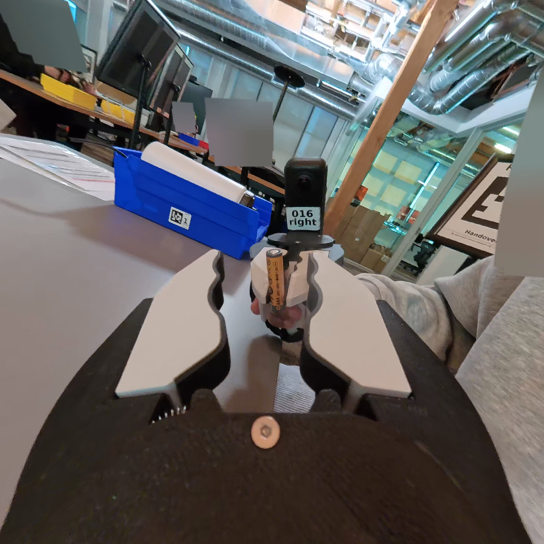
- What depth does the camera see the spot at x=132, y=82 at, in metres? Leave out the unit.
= 0.99
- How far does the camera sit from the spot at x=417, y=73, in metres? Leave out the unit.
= 2.31
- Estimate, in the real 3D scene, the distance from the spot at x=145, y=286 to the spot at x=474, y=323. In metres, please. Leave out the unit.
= 0.41
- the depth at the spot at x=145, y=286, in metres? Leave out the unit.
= 0.29
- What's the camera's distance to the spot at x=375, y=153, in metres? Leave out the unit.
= 2.59
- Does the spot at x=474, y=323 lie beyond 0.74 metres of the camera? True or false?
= False
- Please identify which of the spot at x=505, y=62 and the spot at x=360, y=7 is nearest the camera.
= spot at x=505, y=62
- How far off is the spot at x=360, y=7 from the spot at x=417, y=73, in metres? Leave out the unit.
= 1.90
